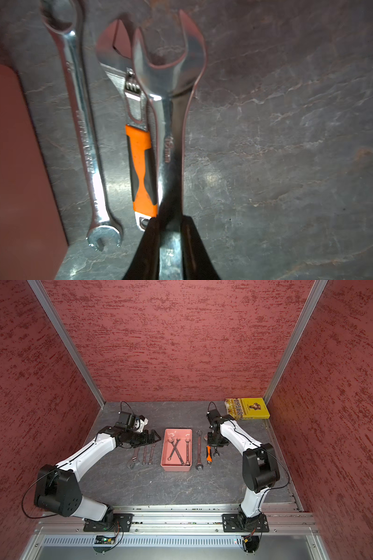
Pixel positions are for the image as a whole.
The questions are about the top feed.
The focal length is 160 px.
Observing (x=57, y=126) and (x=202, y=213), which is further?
(x=202, y=213)

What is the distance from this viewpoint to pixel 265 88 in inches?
6.57

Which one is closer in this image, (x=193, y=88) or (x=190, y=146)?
(x=193, y=88)

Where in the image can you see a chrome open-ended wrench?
[168,116]

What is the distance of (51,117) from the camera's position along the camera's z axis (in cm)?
14.8

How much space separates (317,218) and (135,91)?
10.51 inches

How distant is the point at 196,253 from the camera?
0.058 metres

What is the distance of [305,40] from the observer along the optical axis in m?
0.158

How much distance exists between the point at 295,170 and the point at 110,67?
0.224 m

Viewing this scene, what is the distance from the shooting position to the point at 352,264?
253mm

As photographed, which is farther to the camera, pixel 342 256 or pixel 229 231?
pixel 342 256

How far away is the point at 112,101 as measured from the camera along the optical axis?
0.152 meters

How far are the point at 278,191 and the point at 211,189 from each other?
8.2 cm

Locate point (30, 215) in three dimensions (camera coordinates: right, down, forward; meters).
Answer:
(-0.152, 0.068, 0.138)

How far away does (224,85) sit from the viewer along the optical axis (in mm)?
161

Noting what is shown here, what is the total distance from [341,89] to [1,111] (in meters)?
0.317

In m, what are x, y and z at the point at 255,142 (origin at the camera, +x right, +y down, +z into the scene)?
(0.074, 0.002, 0.182)

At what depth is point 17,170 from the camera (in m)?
0.126
